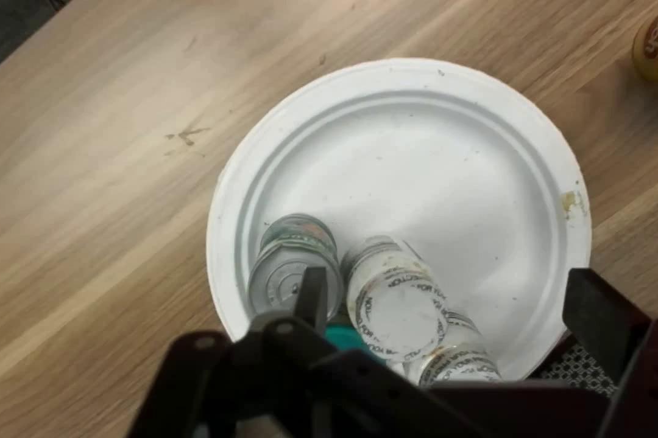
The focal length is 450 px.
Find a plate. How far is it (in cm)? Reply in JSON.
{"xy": [406, 149], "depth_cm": 25.7}
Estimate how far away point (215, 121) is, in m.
0.252
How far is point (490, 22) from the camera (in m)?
0.247
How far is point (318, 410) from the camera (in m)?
0.095
